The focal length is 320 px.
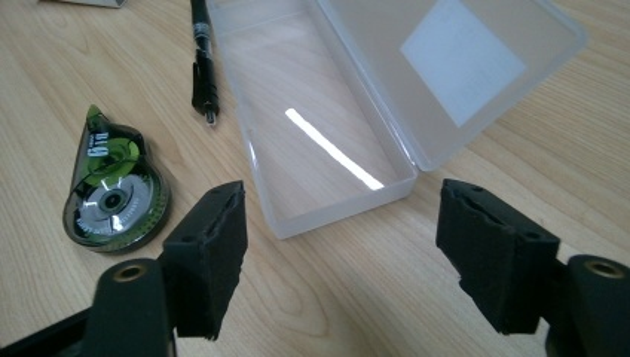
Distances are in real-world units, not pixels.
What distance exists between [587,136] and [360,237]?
132 millimetres

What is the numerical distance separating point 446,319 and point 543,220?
0.216ft

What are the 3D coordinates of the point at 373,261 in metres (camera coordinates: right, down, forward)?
(0.027, 0.037, 0.145)

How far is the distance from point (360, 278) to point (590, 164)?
129mm

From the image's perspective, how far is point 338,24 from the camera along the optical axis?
8.75 inches

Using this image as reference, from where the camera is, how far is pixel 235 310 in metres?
0.140

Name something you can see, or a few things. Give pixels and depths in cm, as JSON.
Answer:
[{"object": "pen", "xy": [202, 60], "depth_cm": 21.3}]

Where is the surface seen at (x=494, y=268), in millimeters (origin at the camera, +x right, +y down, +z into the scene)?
(41, 20, 73)

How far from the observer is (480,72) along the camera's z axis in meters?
0.134

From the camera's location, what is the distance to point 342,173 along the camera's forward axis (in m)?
0.169

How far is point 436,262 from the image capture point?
14.2cm

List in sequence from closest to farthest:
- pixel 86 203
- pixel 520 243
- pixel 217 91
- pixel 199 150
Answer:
pixel 520 243
pixel 86 203
pixel 199 150
pixel 217 91

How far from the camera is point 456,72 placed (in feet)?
0.465

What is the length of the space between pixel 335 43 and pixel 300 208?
0.119 metres

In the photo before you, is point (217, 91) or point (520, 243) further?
point (217, 91)

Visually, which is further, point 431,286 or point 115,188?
point 115,188

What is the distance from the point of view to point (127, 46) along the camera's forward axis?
242 millimetres

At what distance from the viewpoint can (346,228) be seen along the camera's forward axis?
0.154 m
